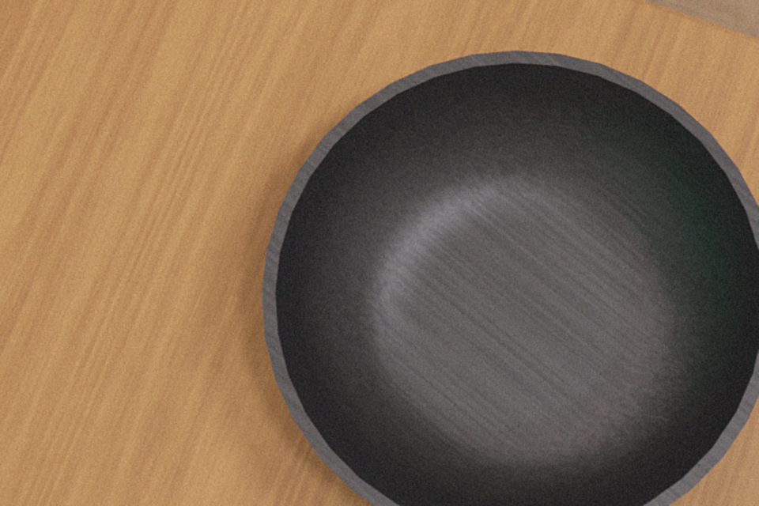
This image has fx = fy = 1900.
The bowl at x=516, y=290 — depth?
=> The distance between the lens and the bowl at x=516, y=290 is 445 millimetres.
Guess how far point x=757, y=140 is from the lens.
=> Measured from the camera, point x=757, y=140 is 456 millimetres away.
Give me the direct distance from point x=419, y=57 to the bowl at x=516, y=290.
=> The distance separating point x=419, y=57 and the bowl at x=516, y=290 is roughly 64 millimetres.
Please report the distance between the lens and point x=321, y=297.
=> The distance from the camera to point x=321, y=297 is 435 millimetres.
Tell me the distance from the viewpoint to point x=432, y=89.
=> The distance from the camera to point x=432, y=89 is 434 millimetres.
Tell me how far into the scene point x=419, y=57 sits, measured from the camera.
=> Point x=419, y=57 is at a depth of 465 millimetres.
